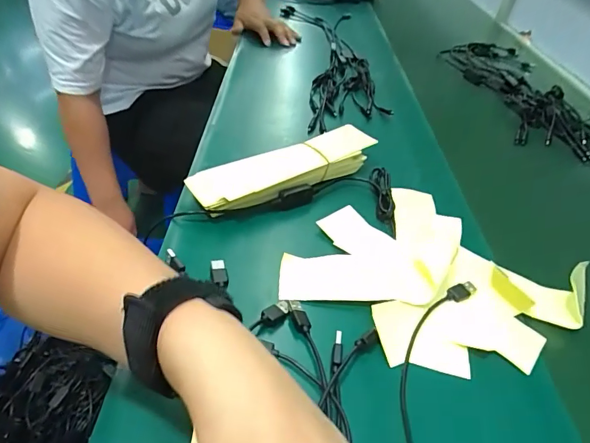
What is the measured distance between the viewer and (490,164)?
74.6 cm

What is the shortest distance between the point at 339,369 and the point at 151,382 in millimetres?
167

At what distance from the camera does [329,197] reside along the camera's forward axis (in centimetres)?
50.8

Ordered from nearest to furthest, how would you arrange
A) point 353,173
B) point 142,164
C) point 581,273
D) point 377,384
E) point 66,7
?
1. point 377,384
2. point 581,273
3. point 353,173
4. point 66,7
5. point 142,164

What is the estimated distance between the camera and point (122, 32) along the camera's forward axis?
792 millimetres

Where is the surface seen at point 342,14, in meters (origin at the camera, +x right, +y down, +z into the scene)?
(0.129, -0.559, 1.168)

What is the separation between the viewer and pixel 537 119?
2.559 feet

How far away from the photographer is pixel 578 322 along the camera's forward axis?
0.404 metres

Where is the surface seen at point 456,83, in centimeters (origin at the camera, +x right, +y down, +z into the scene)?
(35.5, -30.4, 97.0)

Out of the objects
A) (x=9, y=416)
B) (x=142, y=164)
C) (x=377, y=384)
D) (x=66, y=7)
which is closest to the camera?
(x=377, y=384)

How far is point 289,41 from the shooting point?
3.015 feet

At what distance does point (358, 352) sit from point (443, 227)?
0.202 m

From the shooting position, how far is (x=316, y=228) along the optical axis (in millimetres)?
460

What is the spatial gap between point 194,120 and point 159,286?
0.773 metres

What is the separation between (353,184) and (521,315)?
0.748 feet

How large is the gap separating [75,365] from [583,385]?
3.007 feet

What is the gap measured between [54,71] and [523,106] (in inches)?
33.36

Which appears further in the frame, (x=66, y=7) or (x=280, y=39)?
(x=280, y=39)

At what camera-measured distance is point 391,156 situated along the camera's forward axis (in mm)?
650

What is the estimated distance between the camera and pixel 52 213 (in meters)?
0.261

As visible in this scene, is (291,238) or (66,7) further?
(66,7)

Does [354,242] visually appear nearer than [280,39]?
Yes

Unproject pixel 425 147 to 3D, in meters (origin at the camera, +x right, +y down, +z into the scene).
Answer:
(0.187, -0.106, 0.626)
